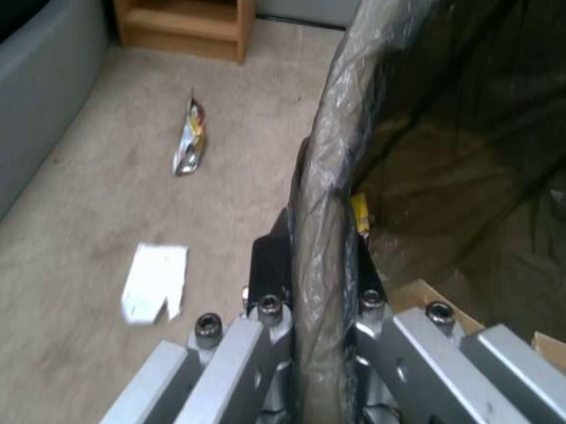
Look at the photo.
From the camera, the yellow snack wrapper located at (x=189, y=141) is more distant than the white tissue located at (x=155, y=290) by 21 cm.
